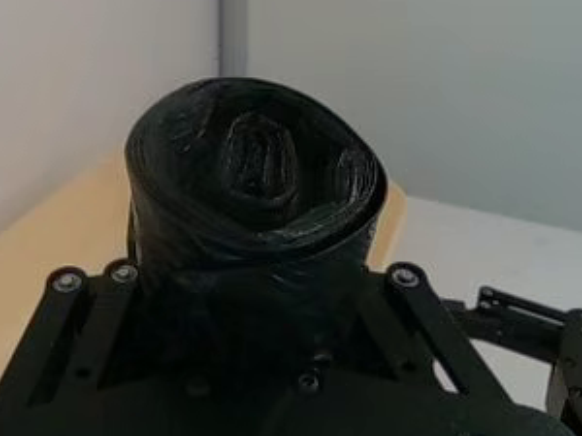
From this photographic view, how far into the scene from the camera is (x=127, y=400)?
12.6 cm

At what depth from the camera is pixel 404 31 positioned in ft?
2.677

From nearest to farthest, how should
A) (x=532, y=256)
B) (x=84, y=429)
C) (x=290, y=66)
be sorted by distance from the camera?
(x=84, y=429) < (x=532, y=256) < (x=290, y=66)

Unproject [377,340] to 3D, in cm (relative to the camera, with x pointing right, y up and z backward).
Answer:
(1.6, -2.3, -15.2)

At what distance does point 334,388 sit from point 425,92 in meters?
0.742

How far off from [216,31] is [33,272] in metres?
0.381

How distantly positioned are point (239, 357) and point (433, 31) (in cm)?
72.3

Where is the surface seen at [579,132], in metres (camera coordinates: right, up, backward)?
(0.298, 0.090, -0.817)

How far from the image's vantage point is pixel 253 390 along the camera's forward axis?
13.0cm

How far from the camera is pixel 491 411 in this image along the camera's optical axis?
0.427ft

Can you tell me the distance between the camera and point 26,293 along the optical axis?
1.824 ft

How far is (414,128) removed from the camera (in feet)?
2.839

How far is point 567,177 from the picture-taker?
2.761 feet

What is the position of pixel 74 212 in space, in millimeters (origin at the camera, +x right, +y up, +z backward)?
(-183, 5, -634)

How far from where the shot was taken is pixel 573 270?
72.5 cm

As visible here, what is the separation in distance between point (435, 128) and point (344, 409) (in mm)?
756

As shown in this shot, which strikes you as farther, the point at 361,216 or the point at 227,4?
the point at 227,4

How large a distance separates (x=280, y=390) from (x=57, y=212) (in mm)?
531

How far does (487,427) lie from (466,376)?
0.070 feet

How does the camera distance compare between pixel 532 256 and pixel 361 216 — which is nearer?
pixel 361 216

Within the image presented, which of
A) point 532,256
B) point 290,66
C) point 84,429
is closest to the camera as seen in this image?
point 84,429

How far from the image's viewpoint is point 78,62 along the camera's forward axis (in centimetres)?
61.1

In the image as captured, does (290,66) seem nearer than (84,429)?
No
